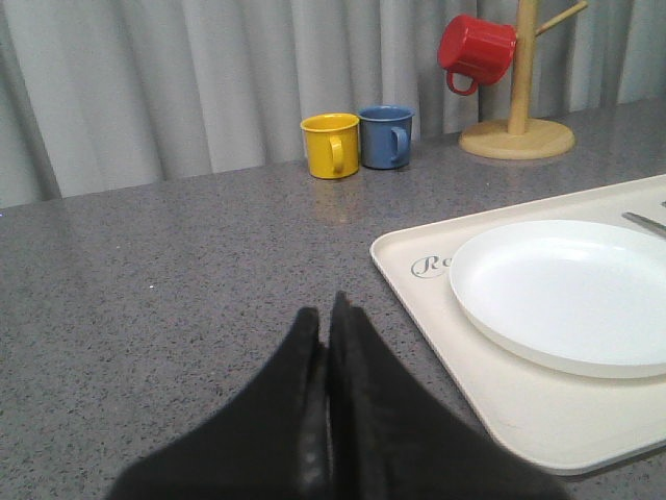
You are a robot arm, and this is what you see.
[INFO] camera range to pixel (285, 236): 0.531 m
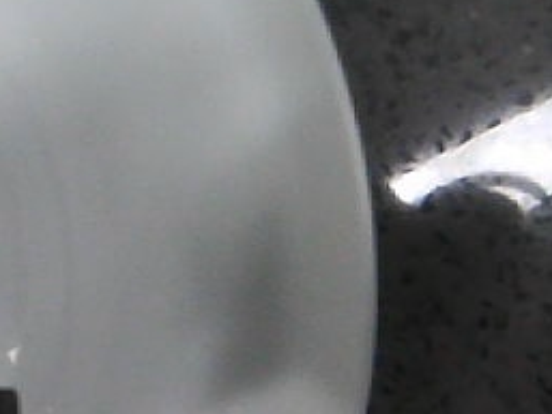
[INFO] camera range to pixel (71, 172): 0.149 m
